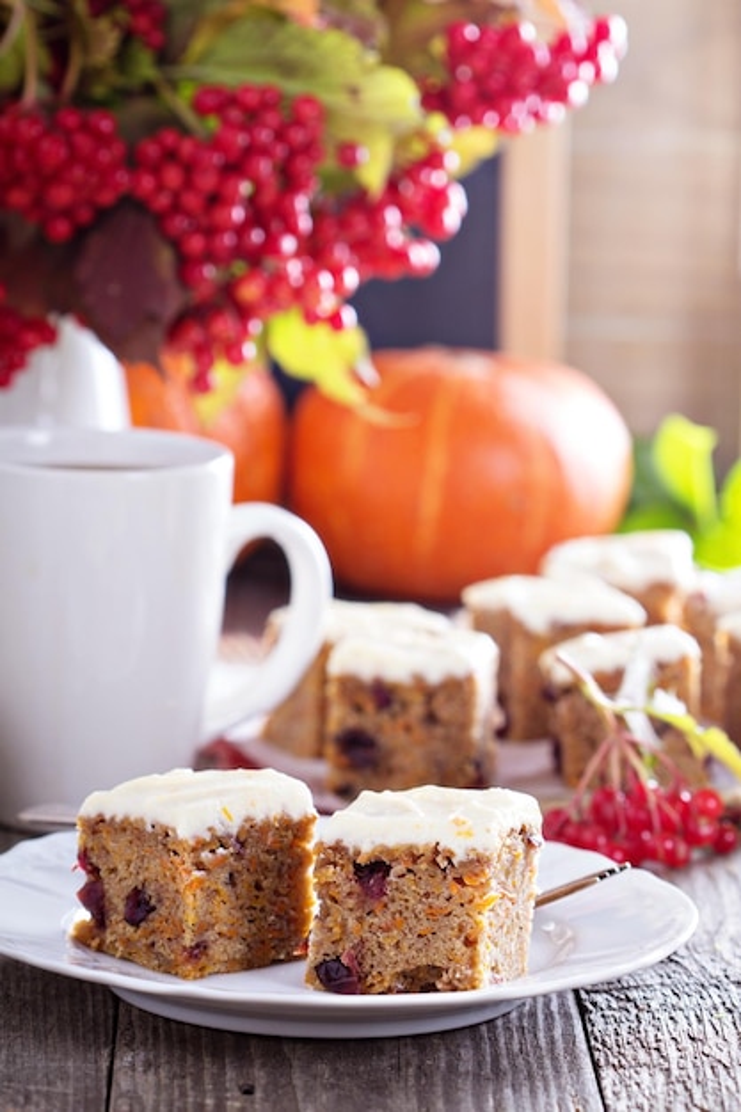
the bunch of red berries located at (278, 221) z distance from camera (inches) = 34.7
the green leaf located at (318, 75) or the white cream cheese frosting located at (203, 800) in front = white cream cheese frosting
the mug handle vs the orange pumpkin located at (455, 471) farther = orange pumpkin
